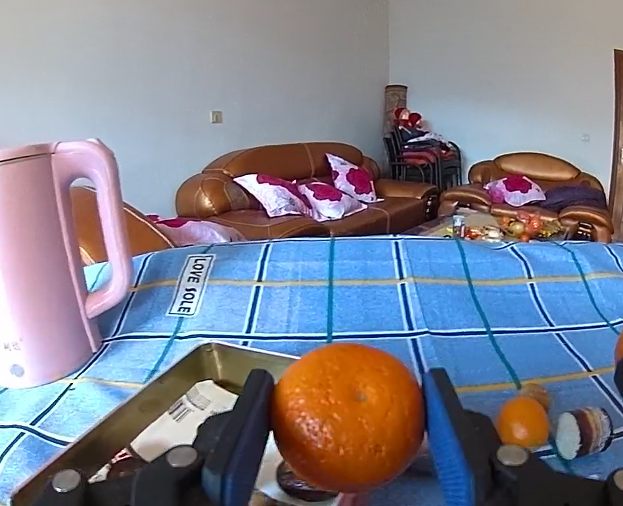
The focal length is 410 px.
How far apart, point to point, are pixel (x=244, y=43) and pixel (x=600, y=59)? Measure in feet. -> ~11.3 feet
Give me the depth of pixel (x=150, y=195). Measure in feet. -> ~7.9 feet
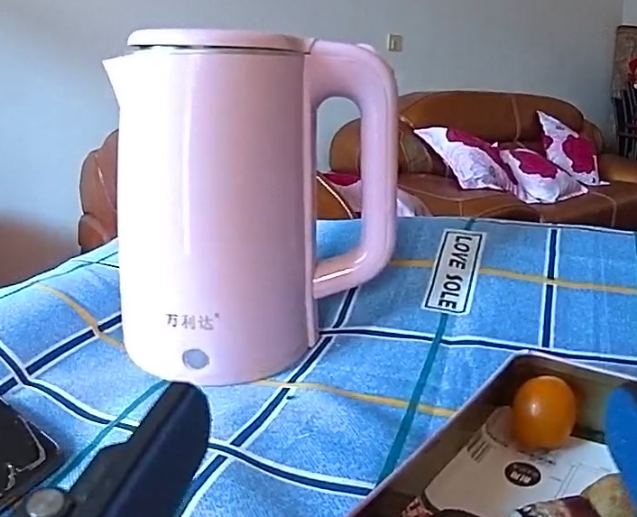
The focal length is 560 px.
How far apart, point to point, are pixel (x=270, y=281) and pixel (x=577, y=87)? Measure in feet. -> ~13.2 feet
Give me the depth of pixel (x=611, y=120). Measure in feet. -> ~12.7 feet
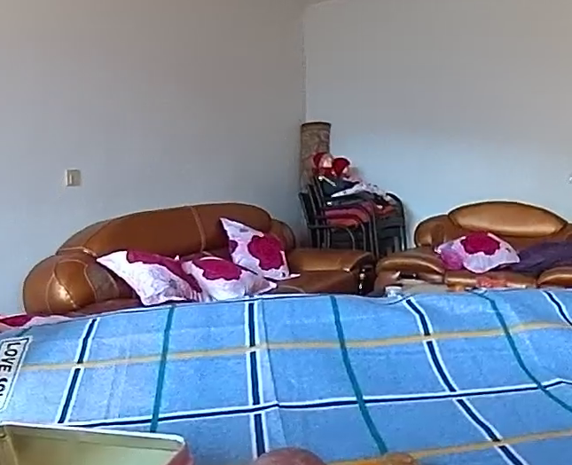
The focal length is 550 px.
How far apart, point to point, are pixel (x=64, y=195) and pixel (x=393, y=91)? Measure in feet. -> ~9.4 feet
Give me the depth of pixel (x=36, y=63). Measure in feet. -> ~8.4 feet
